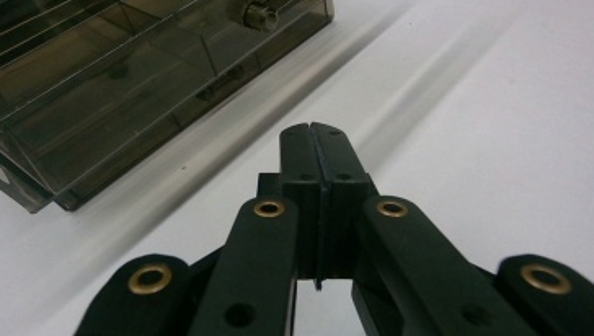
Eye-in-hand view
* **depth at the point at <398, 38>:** 251 millimeters
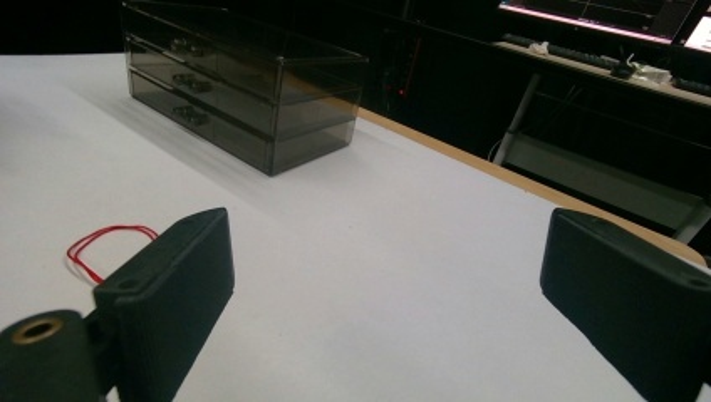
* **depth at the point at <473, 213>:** 362 millimeters
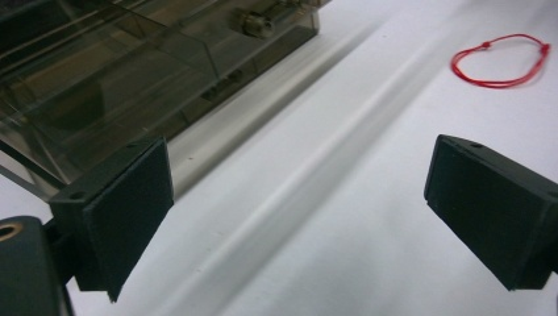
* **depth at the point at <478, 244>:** 73 millimeters
